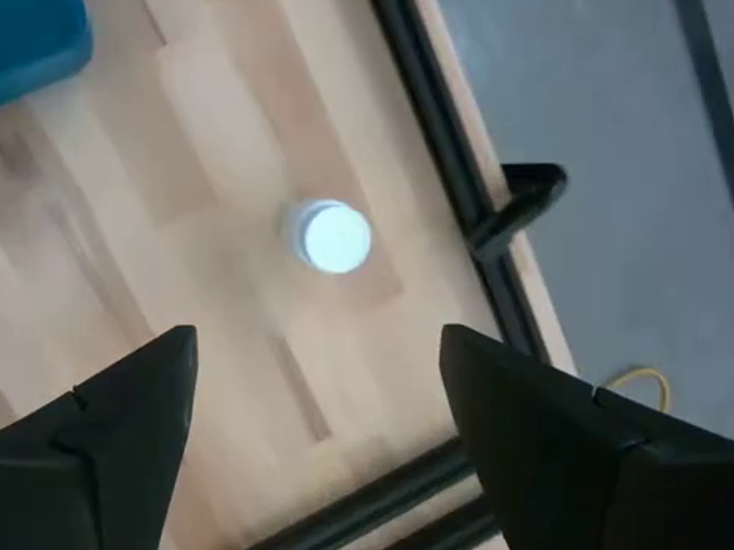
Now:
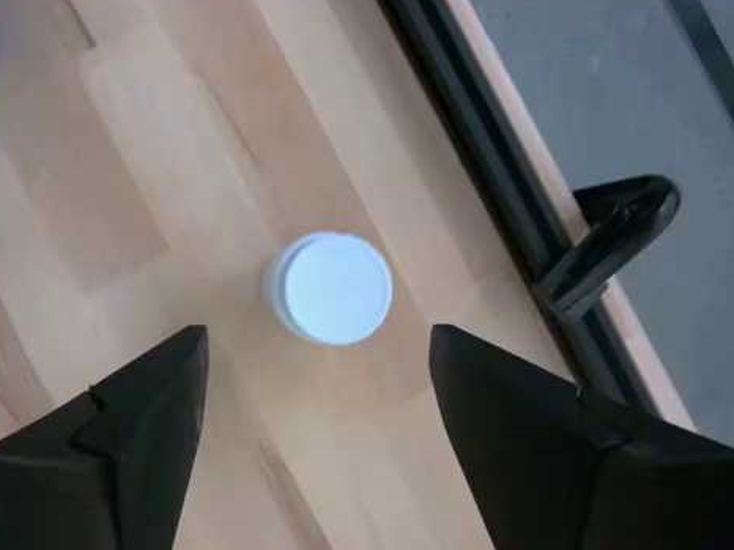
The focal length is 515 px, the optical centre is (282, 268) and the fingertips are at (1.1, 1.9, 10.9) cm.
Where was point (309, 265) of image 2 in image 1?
[323, 226]
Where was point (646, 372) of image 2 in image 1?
[533, 299]
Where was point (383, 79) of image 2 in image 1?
[374, 76]
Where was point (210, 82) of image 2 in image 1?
[249, 76]
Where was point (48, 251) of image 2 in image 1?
[132, 197]
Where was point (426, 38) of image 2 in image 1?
[406, 48]
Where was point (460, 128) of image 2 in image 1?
[425, 117]
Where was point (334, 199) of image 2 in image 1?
[334, 167]
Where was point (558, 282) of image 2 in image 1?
[481, 237]
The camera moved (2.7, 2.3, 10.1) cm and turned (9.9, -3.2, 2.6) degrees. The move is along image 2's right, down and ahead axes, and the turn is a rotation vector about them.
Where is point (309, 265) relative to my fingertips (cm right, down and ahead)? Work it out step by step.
Same point in image 1: (323, 226)
Lens distortion: small
With the camera's turn undone = (323, 226) rotated by (-9.9, 3.2, -2.6) degrees = (352, 313)
Shift in y = 313 - 265 = 48 px
Pixels from centre = 313 - 268 = 45 px
Depth = (focal length * move down - pixels from centre * move ahead) / shift = (515 * 2.3 - 45 * 10.1) / 48 = (1184.5 - 454.5) / 48 = 730 / 48 = 15.2 cm
Right of the camera = (x - centre x) * depth / focal length = (309 - 282) * 15.2 / 515 = 0.8 cm
Down from the camera = (y - centre y) * depth / focal length = (265 - 268) * 15.2 / 515 = -0.1 cm
Offset = (right, down, depth) - fingertips = (0.8, -0.1, 15.2) - (1.1, 1.9, 10.9) = (-0.3, -2.0, 4.3) cm
Between the fingers? no
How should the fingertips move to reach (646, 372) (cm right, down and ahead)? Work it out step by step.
Same point in image 1: (533, 299)
Lens distortion: small
With the camera's turn undone = (533, 299) rotated by (-9.9, 3.2, -2.6) degrees = (580, 380)
Shift in x = 580 - 646 = -66 px
Pixels from centre = 580 - 282 = 298 px
Depth = (focal length * move right - pixels from centre * move ahead) / shift = (515 * 2.7 - 298 * 10.1) / (-66) = (1390.5 - 3009.8) / (-66) = -1619.3 / (-66) = 24.5 cm
Right of the camera ~ 17.6 cm
Down from the camera ~ 5.0 cm
Offset = (right, down, depth) - fingertips = (17.6, 5.0, 24.5) - (1.1, 1.9, 10.9) = (16.5, 3.1, 13.6) cm
Between the fingers? no
